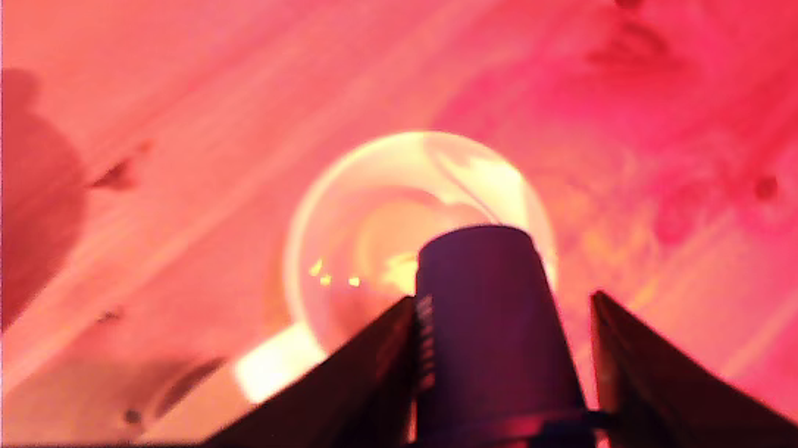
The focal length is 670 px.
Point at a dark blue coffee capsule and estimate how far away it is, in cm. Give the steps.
Location: (497, 375)
Opposite edges: (417, 372), (568, 350)
Span in pixels = √((568 − 417)² + (372 − 350)²) = 153 px
Physical span ≈ 2.5 cm
Depth = focal length × physical span / span in pixels = 670 × 2.5 / 153 = 10.9 cm
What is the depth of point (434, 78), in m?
0.30
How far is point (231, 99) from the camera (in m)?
0.29
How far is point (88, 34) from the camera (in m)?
0.29
